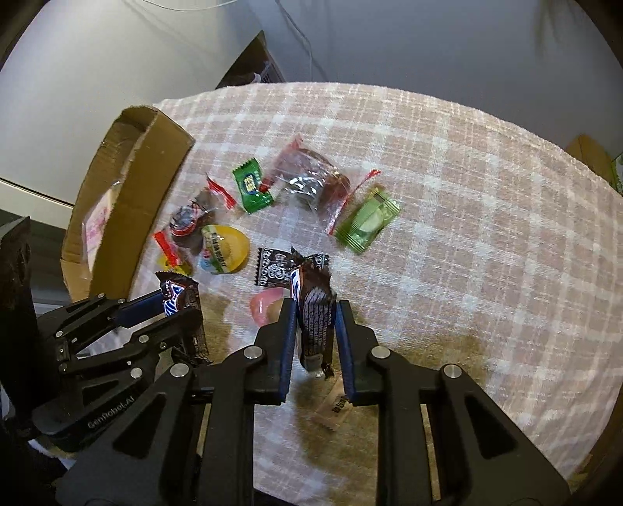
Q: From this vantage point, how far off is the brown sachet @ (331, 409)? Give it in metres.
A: I'd estimate 0.147 metres.
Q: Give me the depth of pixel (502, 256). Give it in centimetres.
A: It's roughly 13.4 centimetres from the lens.
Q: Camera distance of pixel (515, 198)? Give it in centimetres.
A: It's about 13.6 centimetres away.
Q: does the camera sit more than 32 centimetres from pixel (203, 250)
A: no
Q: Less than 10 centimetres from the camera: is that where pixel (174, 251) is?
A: no
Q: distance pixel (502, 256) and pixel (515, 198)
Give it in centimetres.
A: About 5.0 centimetres apart.
